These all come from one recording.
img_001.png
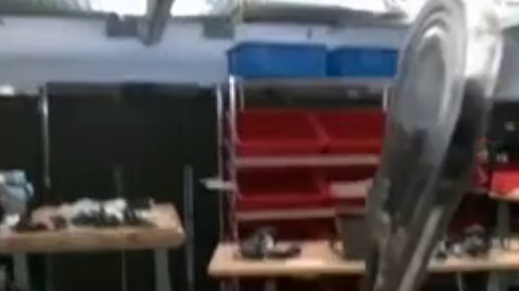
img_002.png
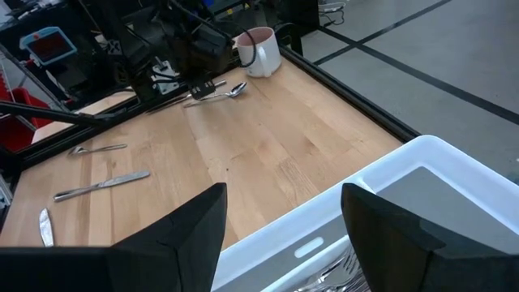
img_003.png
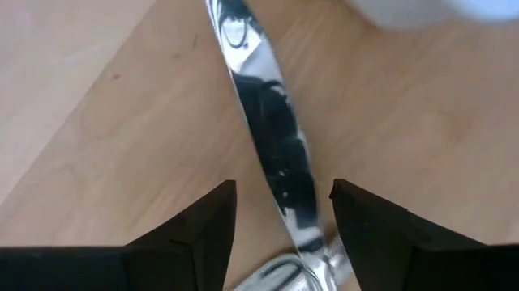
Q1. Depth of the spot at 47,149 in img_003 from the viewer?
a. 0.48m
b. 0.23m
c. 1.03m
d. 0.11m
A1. d

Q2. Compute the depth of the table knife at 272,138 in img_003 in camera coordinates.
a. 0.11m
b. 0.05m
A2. a

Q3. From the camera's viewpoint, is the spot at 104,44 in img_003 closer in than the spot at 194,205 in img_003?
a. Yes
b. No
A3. b

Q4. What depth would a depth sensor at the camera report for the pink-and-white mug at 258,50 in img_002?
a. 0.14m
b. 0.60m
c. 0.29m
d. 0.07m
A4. b

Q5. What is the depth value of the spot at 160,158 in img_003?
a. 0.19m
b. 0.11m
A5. b

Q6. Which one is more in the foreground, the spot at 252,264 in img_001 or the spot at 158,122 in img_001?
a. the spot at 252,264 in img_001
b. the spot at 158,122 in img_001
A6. a

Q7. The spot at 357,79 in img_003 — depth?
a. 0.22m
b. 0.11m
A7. b

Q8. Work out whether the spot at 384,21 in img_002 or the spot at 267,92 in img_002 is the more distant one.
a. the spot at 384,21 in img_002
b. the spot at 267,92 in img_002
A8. a

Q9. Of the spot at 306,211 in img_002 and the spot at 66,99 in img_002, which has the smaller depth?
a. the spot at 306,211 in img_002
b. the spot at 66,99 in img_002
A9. a

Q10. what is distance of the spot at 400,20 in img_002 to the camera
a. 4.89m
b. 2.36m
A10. b

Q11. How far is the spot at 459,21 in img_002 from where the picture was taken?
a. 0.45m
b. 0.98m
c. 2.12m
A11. c

